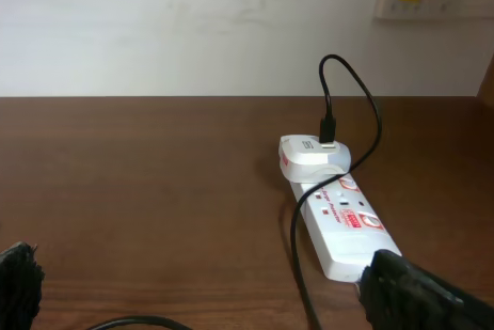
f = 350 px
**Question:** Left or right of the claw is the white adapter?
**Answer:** right

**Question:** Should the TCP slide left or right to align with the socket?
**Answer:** right

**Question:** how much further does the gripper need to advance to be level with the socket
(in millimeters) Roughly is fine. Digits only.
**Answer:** 179

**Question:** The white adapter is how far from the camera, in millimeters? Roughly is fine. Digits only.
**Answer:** 357

